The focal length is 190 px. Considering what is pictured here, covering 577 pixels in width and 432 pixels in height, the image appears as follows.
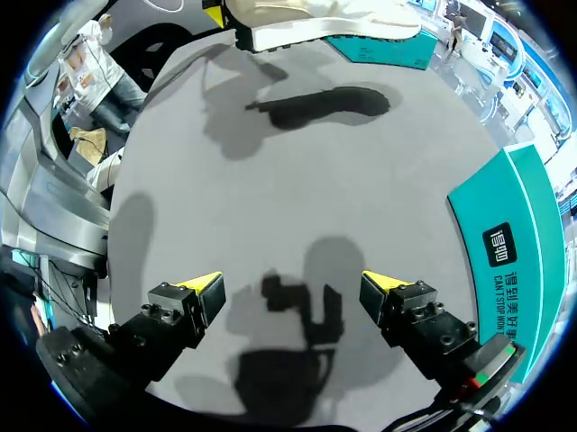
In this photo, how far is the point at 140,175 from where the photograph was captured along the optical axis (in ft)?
0.922

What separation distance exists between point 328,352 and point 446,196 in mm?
290

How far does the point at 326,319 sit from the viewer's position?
0.192 metres

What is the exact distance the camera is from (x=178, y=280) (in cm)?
21.3

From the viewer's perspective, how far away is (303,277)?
0.697 feet

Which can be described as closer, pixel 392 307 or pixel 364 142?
pixel 392 307

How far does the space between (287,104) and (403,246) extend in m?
0.304

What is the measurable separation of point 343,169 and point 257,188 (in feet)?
0.403

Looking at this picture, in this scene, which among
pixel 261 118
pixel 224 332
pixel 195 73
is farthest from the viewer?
pixel 195 73

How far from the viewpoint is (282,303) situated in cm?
20.2

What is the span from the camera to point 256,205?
248 millimetres

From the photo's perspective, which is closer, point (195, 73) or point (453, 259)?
point (453, 259)

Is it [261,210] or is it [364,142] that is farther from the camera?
[364,142]

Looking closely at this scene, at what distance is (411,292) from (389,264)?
0.166 m

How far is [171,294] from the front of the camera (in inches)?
2.58

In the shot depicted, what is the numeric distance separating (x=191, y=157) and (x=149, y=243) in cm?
15.8

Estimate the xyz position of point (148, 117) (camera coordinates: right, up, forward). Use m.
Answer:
(-0.373, 0.233, 0.349)

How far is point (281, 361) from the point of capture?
17.3cm

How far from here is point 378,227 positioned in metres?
0.229

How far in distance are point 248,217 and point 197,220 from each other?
0.246ft

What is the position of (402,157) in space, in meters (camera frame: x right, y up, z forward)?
(0.178, 0.080, 0.267)

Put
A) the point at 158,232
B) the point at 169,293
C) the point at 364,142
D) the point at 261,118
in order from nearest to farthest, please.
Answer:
the point at 169,293 → the point at 158,232 → the point at 364,142 → the point at 261,118

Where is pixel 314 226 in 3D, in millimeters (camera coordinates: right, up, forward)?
(27, -24, 234)
